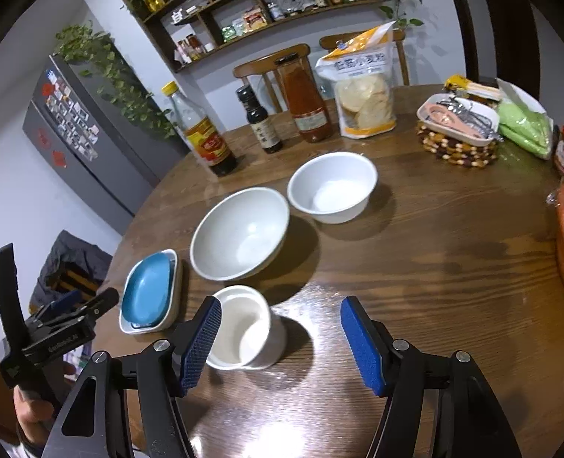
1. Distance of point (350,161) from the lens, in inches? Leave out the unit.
12.0
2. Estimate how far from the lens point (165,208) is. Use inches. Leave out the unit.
21.1
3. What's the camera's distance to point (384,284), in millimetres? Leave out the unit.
225
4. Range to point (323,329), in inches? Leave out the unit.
8.7
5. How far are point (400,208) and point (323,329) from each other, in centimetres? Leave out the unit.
18.2
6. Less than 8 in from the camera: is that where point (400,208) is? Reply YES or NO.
NO
